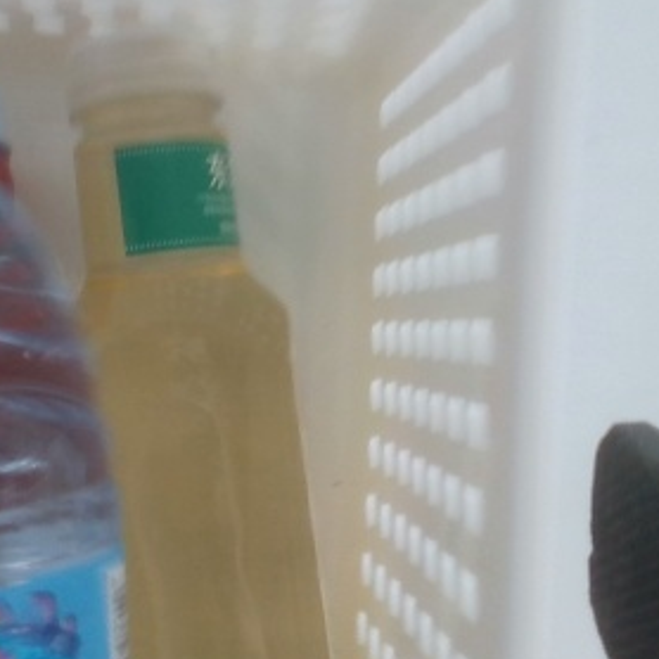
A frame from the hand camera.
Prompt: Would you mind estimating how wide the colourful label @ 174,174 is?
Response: 3 centimeters

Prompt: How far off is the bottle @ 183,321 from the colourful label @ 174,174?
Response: 4 centimeters

